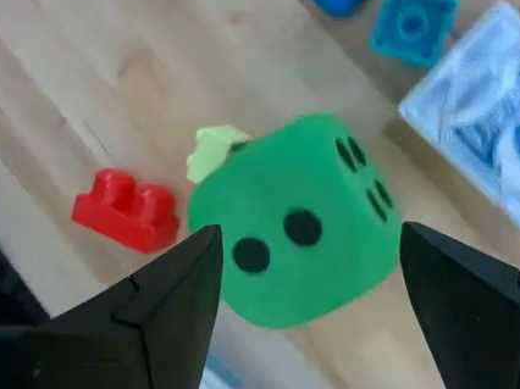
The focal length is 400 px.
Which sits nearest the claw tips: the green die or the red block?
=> The green die sits closer.
